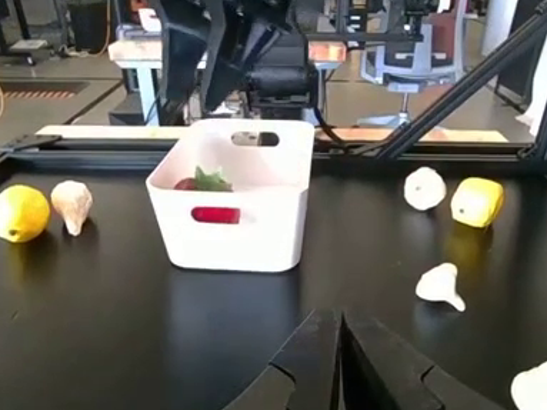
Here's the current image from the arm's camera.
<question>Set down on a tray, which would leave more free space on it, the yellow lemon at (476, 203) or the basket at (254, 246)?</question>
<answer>the yellow lemon</answer>
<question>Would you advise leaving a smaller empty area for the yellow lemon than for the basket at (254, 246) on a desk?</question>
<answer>yes</answer>
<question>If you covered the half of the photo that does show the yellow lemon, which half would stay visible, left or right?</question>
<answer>left</answer>
